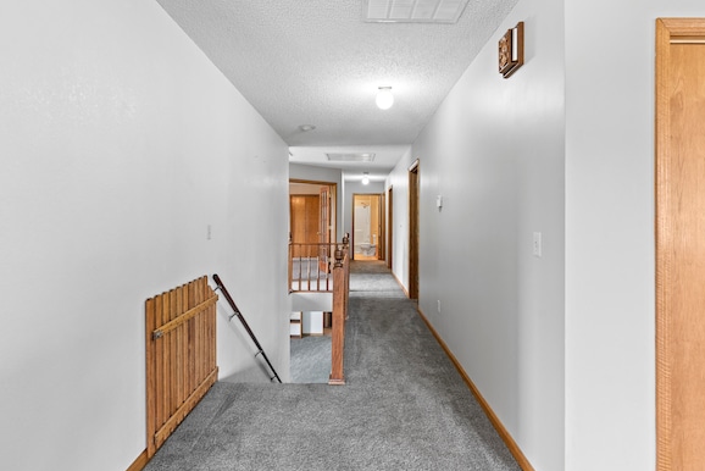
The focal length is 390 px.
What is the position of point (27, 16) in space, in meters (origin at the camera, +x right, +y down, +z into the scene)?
(-1.06, -0.71, 1.26)

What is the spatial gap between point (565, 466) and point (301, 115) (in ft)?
12.9

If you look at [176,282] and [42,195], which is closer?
[42,195]

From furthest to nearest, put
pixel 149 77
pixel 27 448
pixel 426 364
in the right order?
pixel 426 364, pixel 149 77, pixel 27 448

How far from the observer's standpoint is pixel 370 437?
2269 millimetres

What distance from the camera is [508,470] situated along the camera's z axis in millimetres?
1982

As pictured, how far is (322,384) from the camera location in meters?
2.99

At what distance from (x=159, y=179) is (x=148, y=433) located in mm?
1323

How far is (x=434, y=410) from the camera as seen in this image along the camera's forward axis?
102 inches

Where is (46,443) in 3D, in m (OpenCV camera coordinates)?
(-1.06, 0.72, 1.37)

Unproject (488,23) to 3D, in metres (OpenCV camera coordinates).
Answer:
(0.81, -1.26, 2.31)

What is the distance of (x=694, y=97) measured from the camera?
1.64m

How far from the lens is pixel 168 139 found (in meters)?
2.21

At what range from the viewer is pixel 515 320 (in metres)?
2.14

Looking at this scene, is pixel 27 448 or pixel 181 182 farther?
pixel 181 182

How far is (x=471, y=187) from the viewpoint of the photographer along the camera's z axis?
292 cm

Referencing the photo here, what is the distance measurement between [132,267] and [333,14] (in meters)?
1.72

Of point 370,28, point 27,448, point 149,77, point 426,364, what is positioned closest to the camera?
point 27,448

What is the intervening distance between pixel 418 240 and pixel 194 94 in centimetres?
386

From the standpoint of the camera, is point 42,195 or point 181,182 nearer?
point 42,195

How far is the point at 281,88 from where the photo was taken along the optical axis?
11.5 feet

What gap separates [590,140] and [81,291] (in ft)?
7.03

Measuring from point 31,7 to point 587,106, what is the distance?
208cm
